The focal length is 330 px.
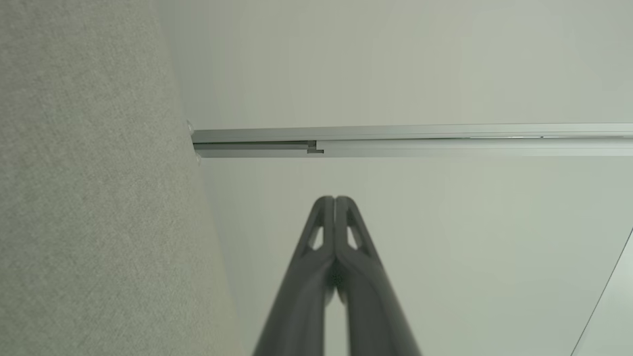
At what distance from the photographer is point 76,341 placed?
200 millimetres

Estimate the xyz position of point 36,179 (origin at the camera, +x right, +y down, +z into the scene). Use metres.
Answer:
(-0.148, 0.001, 0.182)

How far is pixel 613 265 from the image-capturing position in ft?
2.526

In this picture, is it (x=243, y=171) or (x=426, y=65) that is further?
(x=243, y=171)

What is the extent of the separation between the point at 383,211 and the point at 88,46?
632 mm

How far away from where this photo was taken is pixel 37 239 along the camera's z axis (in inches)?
7.08

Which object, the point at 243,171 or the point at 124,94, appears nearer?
the point at 124,94

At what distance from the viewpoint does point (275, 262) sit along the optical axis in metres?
0.847

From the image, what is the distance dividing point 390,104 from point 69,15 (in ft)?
1.720

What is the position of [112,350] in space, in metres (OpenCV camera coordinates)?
(-0.139, 0.118, 0.230)

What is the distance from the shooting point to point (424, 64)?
598 mm

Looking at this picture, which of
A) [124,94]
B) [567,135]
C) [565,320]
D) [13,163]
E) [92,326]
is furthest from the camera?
[565,320]

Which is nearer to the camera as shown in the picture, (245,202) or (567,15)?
(567,15)

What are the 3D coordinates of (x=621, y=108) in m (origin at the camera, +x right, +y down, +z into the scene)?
(0.603, -0.139, 0.596)

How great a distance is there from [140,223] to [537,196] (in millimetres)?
774

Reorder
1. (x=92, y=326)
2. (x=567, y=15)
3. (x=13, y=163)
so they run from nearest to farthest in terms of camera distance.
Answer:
(x=13, y=163), (x=92, y=326), (x=567, y=15)

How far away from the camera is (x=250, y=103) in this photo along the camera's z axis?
0.659 m

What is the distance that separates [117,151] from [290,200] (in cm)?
52.5

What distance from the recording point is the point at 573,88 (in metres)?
0.590

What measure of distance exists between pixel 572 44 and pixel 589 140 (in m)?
0.210

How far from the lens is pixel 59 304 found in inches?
7.50

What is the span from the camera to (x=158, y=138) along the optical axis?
31.0 cm

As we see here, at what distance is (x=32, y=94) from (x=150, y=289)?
16.8 cm
